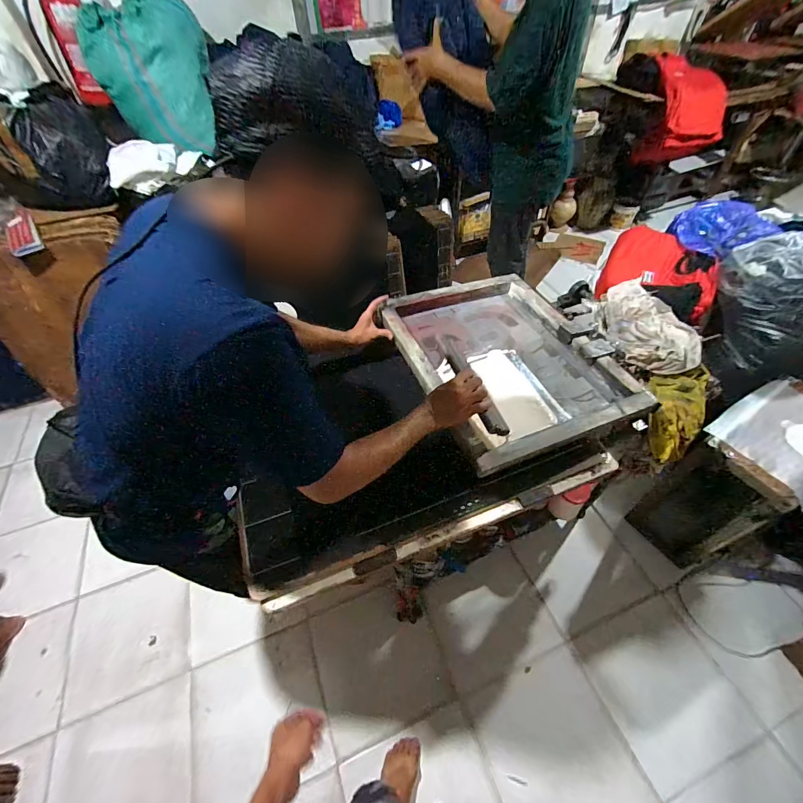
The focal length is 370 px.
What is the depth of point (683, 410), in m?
0.88
